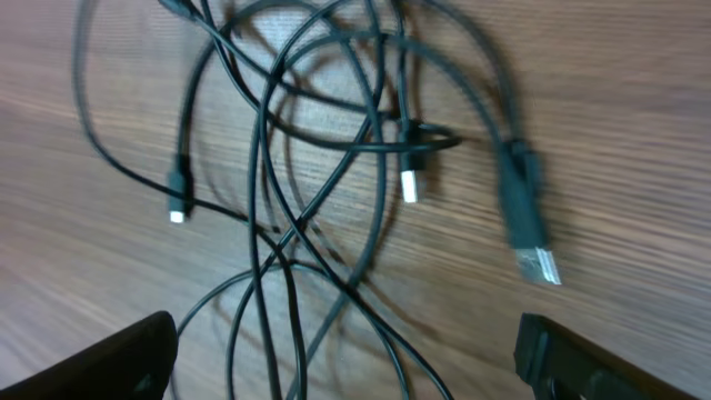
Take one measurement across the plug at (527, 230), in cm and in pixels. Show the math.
True size: about 5.8 cm
Edges: (512, 141), (537, 283)
Size in the image = sqrt((537 - 512)^2 + (283 - 141)^2) = 144 px
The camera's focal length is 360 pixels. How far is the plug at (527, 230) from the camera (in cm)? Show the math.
Depth = focal length * true size / size in the image = 360 * 5.8 / 144 = 14.5 cm
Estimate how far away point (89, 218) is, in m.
0.261
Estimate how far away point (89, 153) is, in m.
0.249
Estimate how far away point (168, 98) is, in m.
0.210
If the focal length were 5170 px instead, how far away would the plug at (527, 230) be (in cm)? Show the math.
Depth = focal length * true size / size in the image = 5170 * 5.8 / 144 = 208.2 cm
